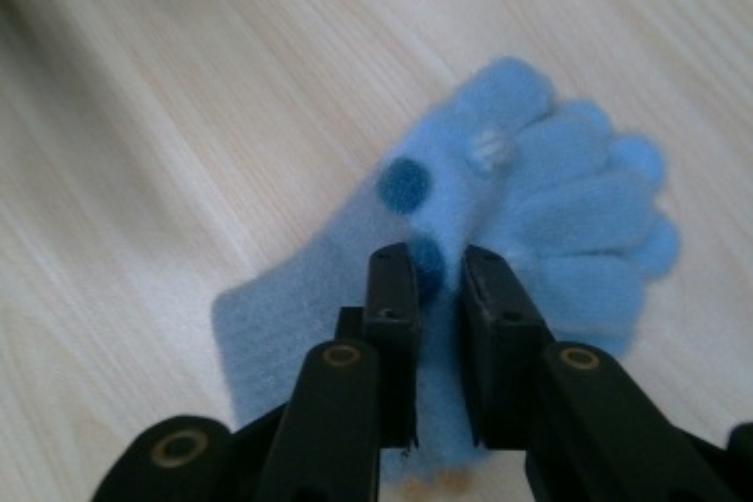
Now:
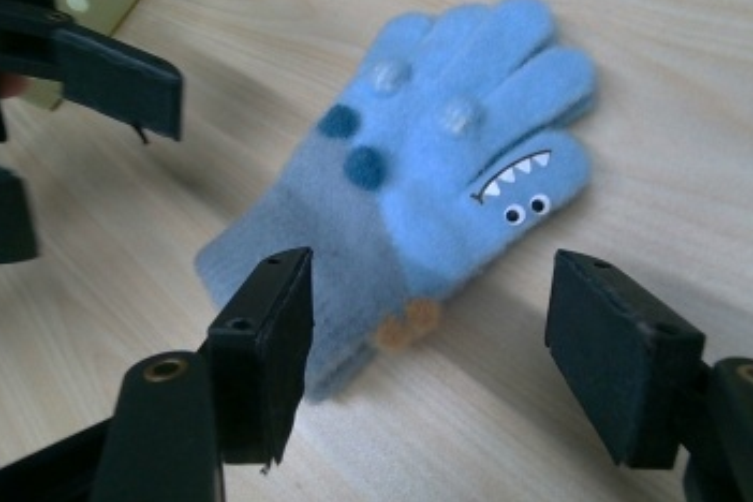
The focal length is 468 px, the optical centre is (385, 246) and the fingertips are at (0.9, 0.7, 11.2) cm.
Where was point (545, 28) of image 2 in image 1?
[656, 177]
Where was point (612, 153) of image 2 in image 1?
[658, 322]
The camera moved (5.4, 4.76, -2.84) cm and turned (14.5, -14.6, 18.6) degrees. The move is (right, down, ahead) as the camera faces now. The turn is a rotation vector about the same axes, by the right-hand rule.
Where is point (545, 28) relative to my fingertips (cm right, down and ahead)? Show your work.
Match in image 1: (656, 177)
Lens distortion: small
Without the rotation = (656, 177) rotated by (-14.5, 14.6, -18.6) degrees = (806, 174)
Disparity in x = 806 - 545 = 261 px
Pixels from centre = 806 - 385 = 421 px
Depth = (focal length * move right - pixels from centre * move ahead) / disparity = (468 * 5.4 - 421 * (-2.84)) / 261 = (2527.2 - (-1195.64)) / 261 = 3722.84 / 261 = 14.3 cm
Right of the camera = (x - centre x) * depth / focal length = (545 - 385) * 14.3 / 468 = 4.9 cm
Down from the camera = (y - centre y) * depth / focal length = (28 - 246) * 14.3 / 468 = -6.7 cm
From the fingertips = (right, down, depth) - fingertips = (4.9, -6.7, 14.3) - (0.9, 0.7, 11.2) = (4.0, -7.4, 3.1) cm
Is that point where the fingertips would close? no
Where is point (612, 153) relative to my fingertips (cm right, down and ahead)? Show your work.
Match in image 1: (658, 322)
Lens distortion: small
Without the rotation = (658, 322) rotated by (-14.5, 14.6, -18.6) degrees = (910, 338)
Disparity in x = 910 - 612 = 298 px
Pixels from centre = 910 - 385 = 525 px
Depth = (focal length * move right - pixels from centre * move ahead) / disparity = (468 * 5.4 - 525 * (-2.84)) / 298 = (2527.2 - (-1491)) / 298 = 4018.2 / 298 = 13.5 cm
Right of the camera = (x - centre x) * depth / focal length = (612 - 385) * 13.5 / 468 = 6.5 cm
Down from the camera = (y - centre y) * depth / focal length = (153 - 246) * 13.5 / 468 = -2.7 cm
From the fingertips = (right, down, depth) - fingertips = (6.5, -2.7, 13.5) - (0.9, 0.7, 11.2) = (5.6, -3.4, 2.3) cm
Is that point where the fingertips would close? no
